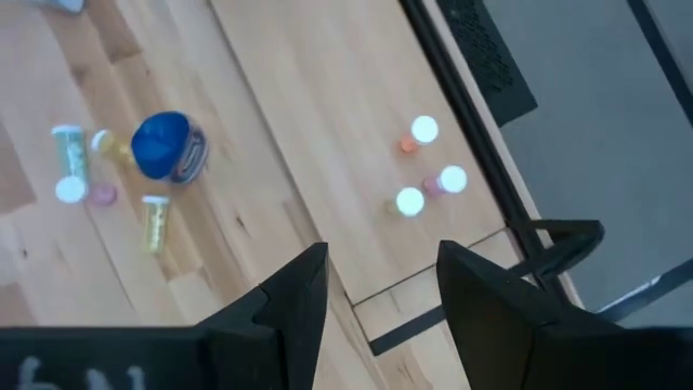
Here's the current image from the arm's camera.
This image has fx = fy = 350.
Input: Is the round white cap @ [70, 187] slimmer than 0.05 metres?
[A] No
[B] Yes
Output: B
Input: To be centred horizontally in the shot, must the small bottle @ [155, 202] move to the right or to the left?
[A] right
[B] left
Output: A
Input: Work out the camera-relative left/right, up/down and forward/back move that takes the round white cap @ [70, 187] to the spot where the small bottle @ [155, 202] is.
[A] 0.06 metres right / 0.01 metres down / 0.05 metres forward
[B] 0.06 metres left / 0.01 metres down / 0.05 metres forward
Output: A
